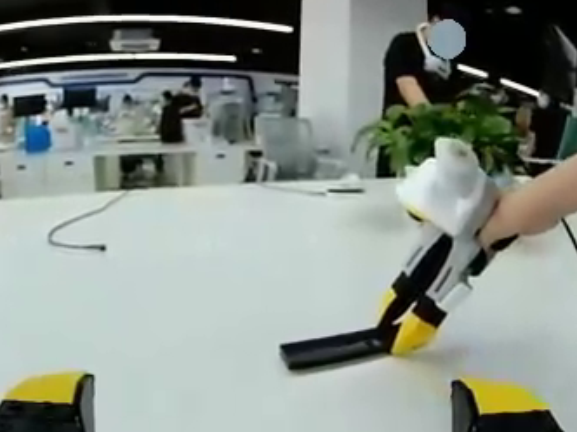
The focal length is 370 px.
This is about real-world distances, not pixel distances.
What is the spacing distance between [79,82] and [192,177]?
326.4 centimetres

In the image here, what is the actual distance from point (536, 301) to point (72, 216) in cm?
95.1

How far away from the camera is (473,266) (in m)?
0.296

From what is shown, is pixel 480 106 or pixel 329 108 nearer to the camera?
pixel 480 106

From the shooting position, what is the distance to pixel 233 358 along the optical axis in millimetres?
336

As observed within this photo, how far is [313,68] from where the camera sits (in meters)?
3.607

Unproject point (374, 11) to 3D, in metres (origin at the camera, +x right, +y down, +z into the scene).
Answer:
(0.820, -1.909, 2.996)

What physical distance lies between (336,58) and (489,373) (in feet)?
11.027

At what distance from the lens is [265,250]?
0.630 metres

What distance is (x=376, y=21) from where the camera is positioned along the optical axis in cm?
302.6

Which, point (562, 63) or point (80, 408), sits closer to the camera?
point (80, 408)

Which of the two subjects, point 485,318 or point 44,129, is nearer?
point 485,318

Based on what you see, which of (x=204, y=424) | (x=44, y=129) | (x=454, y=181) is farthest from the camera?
(x=44, y=129)

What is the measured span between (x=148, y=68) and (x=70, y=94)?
1.225 meters

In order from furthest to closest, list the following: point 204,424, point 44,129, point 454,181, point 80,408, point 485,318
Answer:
point 44,129 > point 485,318 > point 454,181 > point 204,424 > point 80,408

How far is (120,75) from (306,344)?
545.2 cm

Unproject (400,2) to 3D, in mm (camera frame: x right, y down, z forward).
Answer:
(1117, -2079, 3047)

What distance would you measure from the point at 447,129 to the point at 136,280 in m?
0.672

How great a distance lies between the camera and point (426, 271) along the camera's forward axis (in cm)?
35.9

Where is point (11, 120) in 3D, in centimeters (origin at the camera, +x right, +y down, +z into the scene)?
(-382.7, -128.0, 389.1)

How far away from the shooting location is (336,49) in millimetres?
3191

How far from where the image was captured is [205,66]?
5060 mm

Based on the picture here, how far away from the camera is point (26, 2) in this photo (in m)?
3.034
